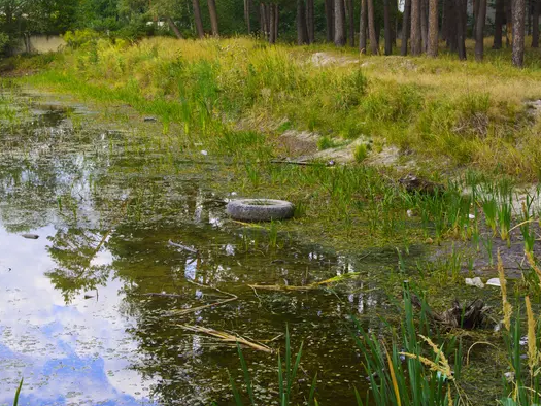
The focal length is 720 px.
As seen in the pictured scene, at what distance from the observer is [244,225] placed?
7496 mm

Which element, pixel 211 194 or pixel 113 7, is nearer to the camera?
pixel 211 194

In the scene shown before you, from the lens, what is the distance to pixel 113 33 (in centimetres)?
4483

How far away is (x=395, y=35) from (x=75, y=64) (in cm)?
1895

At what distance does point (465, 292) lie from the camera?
212 inches

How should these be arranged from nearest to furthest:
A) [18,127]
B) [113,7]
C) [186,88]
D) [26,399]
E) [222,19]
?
[26,399], [18,127], [186,88], [222,19], [113,7]

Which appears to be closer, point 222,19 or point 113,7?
point 222,19

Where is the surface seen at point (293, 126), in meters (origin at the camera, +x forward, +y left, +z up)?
(12.99, -0.41, 1.39)

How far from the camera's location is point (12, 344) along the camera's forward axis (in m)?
4.50

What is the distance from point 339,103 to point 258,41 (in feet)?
51.6

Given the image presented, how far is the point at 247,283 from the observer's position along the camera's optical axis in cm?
568

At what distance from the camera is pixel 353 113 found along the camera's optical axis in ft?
39.3

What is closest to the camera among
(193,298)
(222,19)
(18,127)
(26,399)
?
(26,399)

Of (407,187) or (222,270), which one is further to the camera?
(407,187)

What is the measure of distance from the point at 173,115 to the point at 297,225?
371 inches

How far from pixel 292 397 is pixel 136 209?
4769 millimetres

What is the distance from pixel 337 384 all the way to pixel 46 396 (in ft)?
5.15

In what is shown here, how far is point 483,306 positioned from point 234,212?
3.50 metres

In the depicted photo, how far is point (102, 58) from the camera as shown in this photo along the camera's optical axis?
3005 centimetres

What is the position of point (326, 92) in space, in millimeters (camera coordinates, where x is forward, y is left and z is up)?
(13189, -1023, 2038)

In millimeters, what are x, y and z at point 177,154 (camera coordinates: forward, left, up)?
(12106, 1573, 830)

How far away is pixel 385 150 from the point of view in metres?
10.5

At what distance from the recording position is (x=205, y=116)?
49.4 ft
